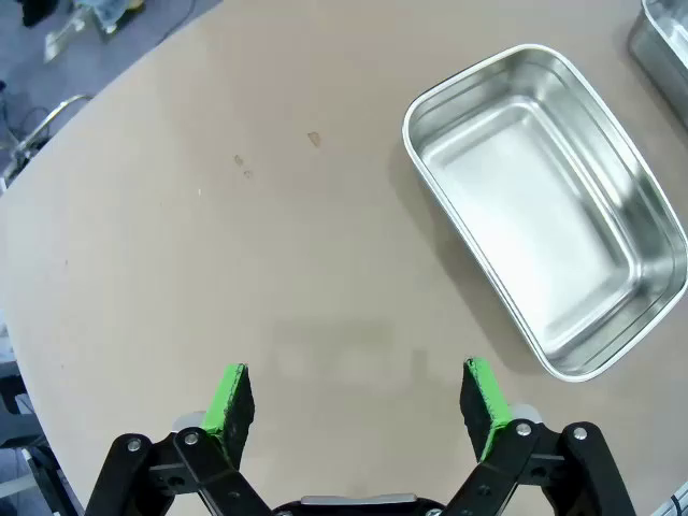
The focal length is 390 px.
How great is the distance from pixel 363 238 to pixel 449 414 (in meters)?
0.129

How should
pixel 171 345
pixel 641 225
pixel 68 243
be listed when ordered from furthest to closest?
pixel 68 243, pixel 171 345, pixel 641 225

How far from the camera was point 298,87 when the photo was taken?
0.274 meters

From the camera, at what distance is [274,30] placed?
0.284 metres

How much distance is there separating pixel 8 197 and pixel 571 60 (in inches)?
22.68

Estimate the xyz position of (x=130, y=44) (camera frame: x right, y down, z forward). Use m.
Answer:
(-0.979, -1.005, 1.404)

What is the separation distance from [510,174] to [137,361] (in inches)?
12.19

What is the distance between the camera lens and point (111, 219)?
0.289 m

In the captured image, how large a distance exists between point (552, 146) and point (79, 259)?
1.293ft

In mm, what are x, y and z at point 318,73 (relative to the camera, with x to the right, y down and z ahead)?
(-19, -145, 273)

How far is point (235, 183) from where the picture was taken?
0.273 metres

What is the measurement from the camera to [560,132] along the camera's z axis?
0.787 ft

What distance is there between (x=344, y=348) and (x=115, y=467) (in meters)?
0.182

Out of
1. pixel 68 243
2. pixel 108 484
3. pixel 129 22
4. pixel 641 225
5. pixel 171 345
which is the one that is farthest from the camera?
pixel 129 22

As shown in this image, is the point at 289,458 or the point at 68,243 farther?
the point at 68,243

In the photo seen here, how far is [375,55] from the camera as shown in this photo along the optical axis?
0.880 feet

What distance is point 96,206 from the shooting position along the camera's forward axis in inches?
11.56

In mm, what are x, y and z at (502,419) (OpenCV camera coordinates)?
(44, 44, 97)

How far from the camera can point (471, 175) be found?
24.8 cm

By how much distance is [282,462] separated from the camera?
9.70 inches

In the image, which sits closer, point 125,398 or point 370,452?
point 370,452

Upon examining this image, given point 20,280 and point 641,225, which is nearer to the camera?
point 641,225

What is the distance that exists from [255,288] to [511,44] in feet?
0.886
